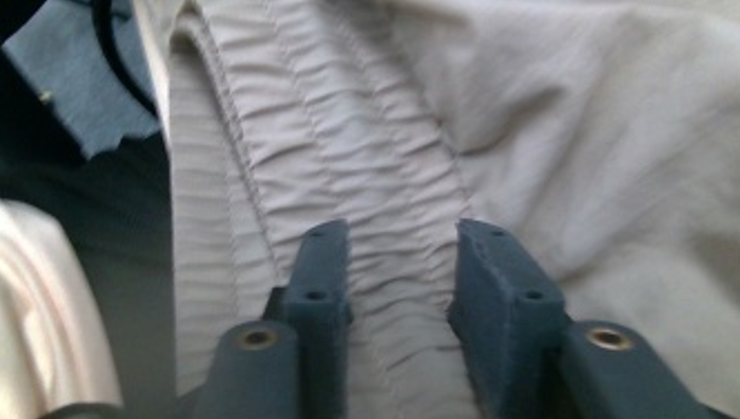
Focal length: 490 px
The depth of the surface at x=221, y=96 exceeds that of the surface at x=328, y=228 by 69 millimetres.
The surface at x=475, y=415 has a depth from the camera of 95 millimetres.
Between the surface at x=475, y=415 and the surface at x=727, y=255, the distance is 62 millimetres.
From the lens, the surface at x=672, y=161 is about 112 millimetres away.
